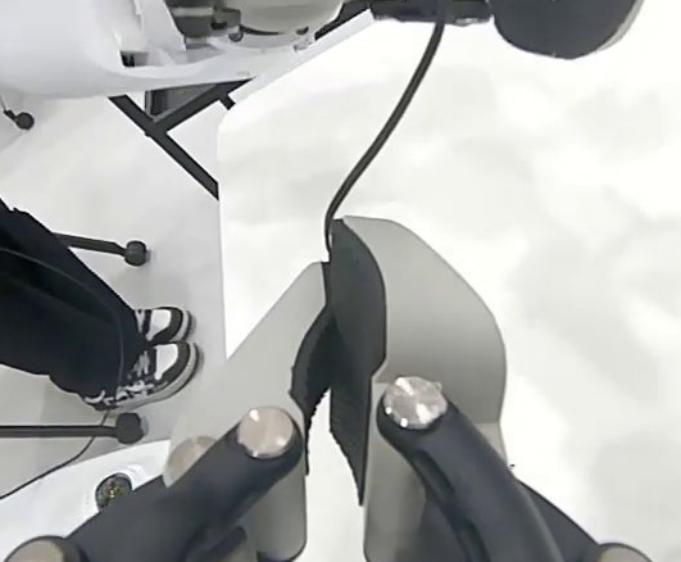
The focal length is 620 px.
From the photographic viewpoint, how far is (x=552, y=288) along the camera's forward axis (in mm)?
319

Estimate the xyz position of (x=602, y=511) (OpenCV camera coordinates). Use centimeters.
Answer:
(10.9, 9.7, 26.8)

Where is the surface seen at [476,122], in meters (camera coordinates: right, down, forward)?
(0.086, -0.100, 0.388)

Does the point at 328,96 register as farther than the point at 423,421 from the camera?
Yes

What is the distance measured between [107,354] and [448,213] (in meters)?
0.803

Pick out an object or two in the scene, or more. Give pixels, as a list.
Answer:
- zip tie (393,114)

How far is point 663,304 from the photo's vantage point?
0.288m

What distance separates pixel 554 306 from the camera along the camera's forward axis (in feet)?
1.030

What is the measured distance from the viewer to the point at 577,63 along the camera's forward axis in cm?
36.8

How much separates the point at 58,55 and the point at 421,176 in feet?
0.713

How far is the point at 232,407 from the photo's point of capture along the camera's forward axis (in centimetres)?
9.2

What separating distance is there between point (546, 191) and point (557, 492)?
0.513 feet

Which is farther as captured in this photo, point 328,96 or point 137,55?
point 328,96

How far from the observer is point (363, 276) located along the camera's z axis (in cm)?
10.5

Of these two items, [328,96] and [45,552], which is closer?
[45,552]

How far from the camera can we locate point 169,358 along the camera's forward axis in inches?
43.26

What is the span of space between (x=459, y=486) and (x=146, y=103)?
96.8cm

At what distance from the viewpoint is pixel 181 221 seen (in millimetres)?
1313
